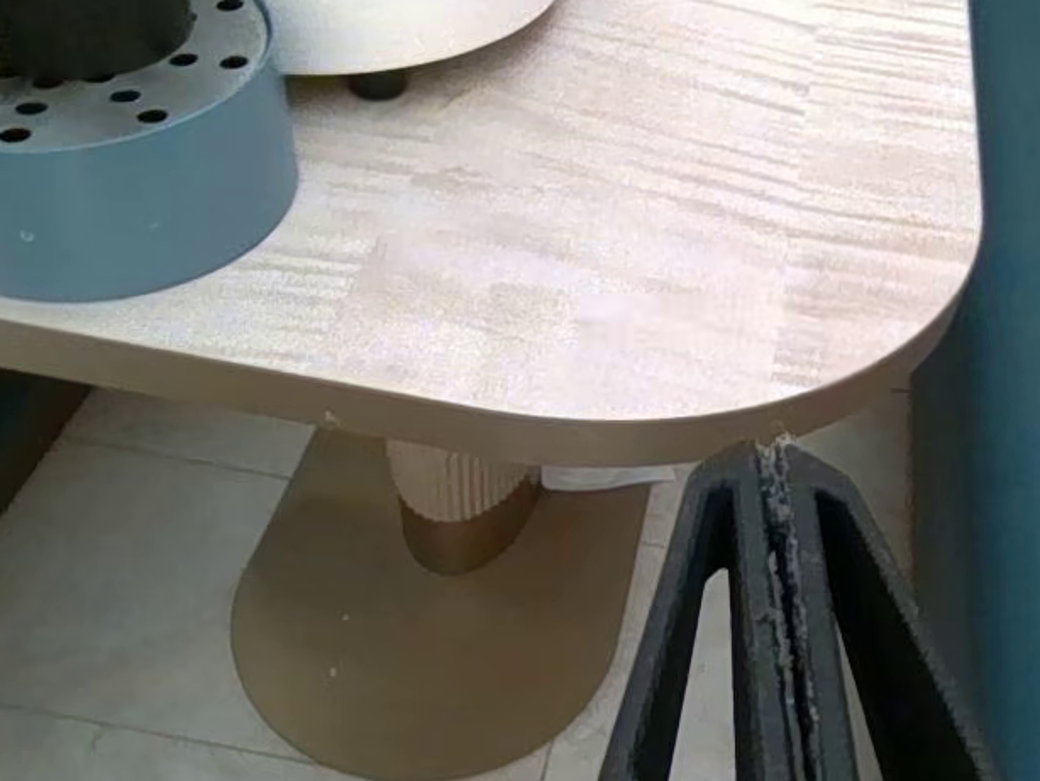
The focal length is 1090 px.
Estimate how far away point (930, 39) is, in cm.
44.8
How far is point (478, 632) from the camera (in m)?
1.123
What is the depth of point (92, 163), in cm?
28.0
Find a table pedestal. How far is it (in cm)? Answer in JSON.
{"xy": [415, 671], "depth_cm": 108.9}
